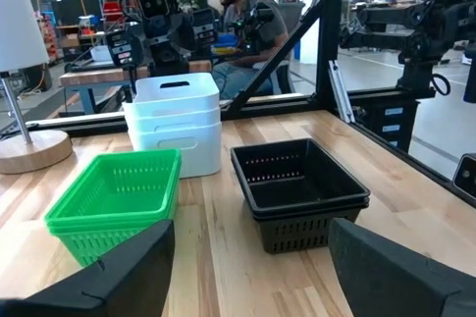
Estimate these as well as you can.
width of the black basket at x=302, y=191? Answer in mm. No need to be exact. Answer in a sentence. A grasp on the black basket at x=302, y=191 requires a jaw opening of about 117 mm.
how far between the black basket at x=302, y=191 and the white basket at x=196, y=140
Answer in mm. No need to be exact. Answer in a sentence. The real-world distance between the black basket at x=302, y=191 and the white basket at x=196, y=140 is approximately 170 mm.
